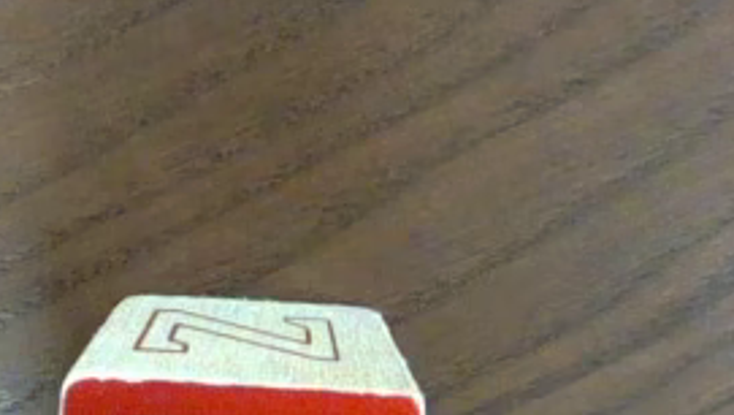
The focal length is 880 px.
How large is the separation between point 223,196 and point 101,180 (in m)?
0.014

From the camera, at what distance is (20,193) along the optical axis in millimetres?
95

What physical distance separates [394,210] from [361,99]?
13 millimetres

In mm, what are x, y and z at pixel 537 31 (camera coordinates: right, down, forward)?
(18, -19, 100)

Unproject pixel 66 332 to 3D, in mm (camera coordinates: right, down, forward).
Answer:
(-35, 14, 97)

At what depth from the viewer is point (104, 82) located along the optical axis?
3.73 inches

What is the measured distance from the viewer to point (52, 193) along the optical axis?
0.095 m

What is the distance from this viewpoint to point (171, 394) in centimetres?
7.2

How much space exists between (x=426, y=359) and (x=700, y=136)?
39 mm

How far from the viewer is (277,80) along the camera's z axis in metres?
0.097

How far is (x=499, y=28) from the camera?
9.9cm

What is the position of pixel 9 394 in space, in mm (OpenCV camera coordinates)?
(-41, 22, 97)

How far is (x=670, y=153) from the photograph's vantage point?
0.103 m

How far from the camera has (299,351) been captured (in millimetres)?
83

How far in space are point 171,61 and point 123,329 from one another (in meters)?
0.030

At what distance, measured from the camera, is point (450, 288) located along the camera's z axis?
10.2 centimetres
